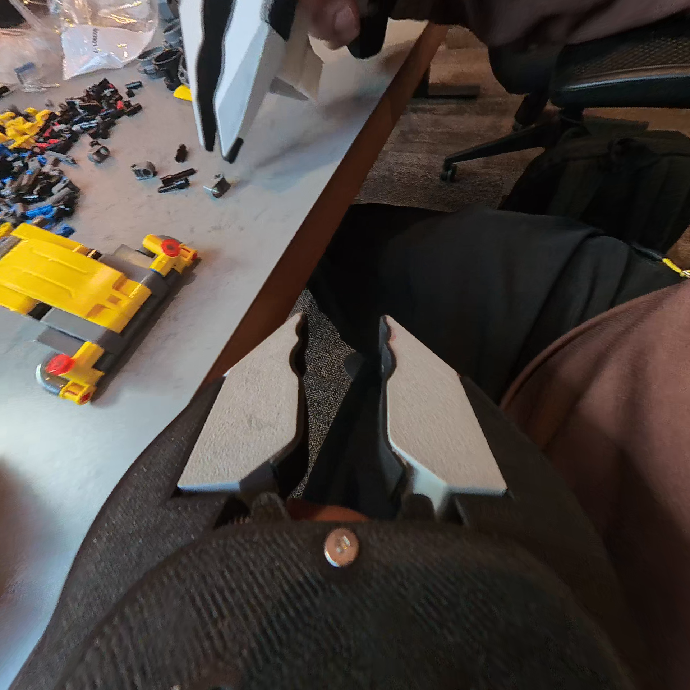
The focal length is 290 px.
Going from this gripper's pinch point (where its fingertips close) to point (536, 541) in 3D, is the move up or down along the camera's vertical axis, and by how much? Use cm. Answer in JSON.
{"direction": "down", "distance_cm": 5.2}

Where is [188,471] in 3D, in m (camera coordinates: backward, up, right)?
(-0.066, -0.029, -0.036)

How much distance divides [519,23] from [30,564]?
37.6 cm

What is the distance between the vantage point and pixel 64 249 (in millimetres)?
129

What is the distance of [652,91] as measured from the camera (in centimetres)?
16.5

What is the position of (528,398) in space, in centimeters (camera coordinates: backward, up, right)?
(-15.7, -2.9, 10.0)

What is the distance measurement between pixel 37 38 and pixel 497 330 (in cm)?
61.2

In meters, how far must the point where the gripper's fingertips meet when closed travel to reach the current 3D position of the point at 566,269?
0.175

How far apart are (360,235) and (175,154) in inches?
6.24

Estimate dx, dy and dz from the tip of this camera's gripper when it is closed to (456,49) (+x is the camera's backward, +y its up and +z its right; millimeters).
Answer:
(-1417, 1587, 605)

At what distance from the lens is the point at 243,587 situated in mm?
45

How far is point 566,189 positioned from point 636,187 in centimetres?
9.8

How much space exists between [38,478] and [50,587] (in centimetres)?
4.1

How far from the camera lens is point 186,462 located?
2.66 inches

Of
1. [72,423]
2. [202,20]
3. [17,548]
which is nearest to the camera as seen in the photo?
[17,548]

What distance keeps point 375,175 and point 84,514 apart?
1.378 metres

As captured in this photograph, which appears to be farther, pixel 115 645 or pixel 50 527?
pixel 50 527

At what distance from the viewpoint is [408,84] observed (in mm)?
241

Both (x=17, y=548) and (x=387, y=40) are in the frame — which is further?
(x=387, y=40)

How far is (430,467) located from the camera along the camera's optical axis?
0.067 meters

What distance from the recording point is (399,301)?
24.3 cm

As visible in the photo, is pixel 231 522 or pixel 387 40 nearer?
pixel 231 522

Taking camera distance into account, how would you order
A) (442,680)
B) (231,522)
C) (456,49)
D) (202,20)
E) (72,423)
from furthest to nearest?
1. (456,49)
2. (202,20)
3. (72,423)
4. (231,522)
5. (442,680)

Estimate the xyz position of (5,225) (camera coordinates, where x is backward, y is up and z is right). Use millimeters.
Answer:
(-202, 83, -237)

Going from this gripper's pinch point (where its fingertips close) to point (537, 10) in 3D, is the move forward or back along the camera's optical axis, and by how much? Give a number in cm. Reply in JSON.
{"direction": "forward", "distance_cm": 2.9}

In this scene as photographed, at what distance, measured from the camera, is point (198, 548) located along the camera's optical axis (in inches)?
1.96

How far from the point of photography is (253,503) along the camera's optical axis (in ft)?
0.212
